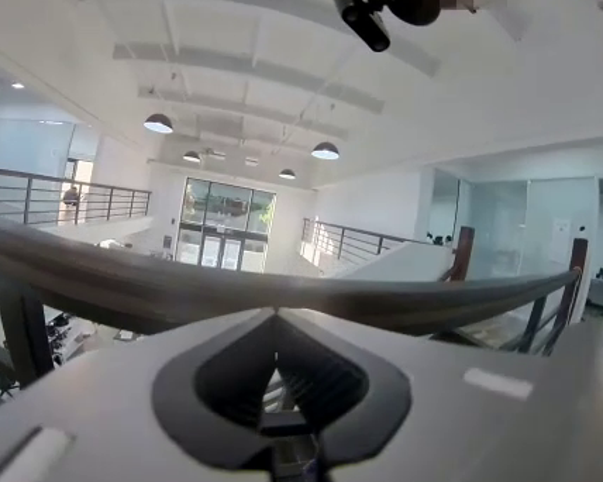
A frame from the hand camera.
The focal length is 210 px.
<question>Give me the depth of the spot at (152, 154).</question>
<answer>4.480 m</answer>
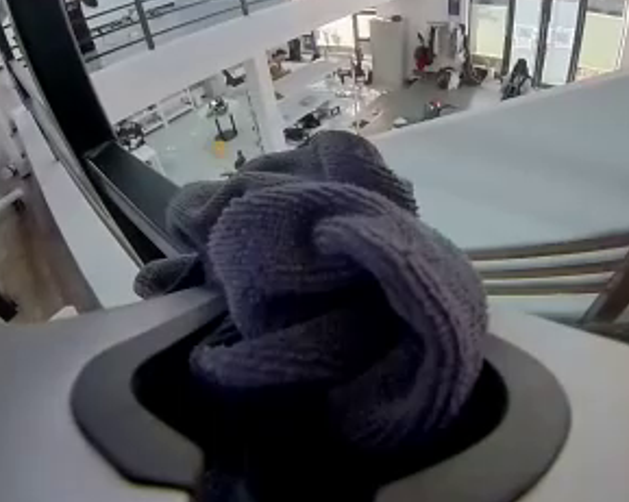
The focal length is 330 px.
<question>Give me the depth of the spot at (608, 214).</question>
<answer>1.078 m</answer>
